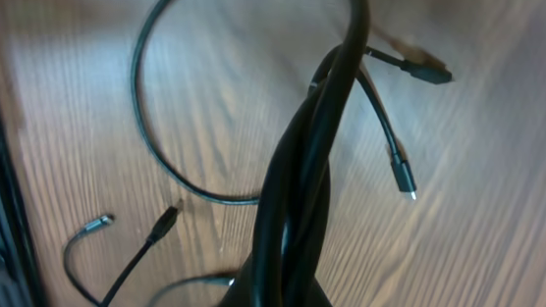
The range from the camera to the spot at column 510, row 295 is 0.262 m.
Measured from the camera, the closer of the spot at column 307, row 26 and the spot at column 152, row 164 is the spot at column 307, row 26.
Judging by eye, the spot at column 143, row 109 is 0.249 m from the camera.
In the comparison between the spot at column 391, row 192 and the spot at column 109, row 191, the closer to the camera is the spot at column 391, row 192.
The spot at column 197, row 57 sits 0.222 m from the camera.
